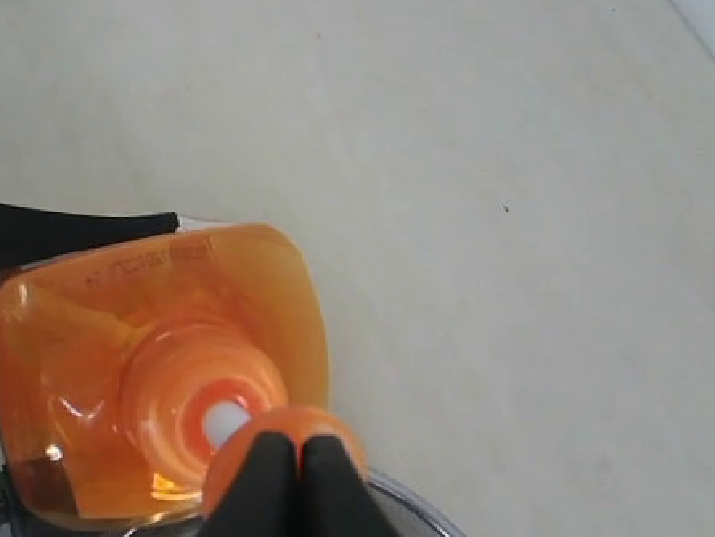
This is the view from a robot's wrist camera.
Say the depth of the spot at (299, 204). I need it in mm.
432 millimeters
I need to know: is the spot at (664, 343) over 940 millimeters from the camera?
no
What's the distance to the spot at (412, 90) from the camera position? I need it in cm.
47.0 centimeters
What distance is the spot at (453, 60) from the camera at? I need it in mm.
481 millimeters
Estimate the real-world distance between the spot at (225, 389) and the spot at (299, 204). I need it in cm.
25.3 centimeters
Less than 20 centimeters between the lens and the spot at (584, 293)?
no
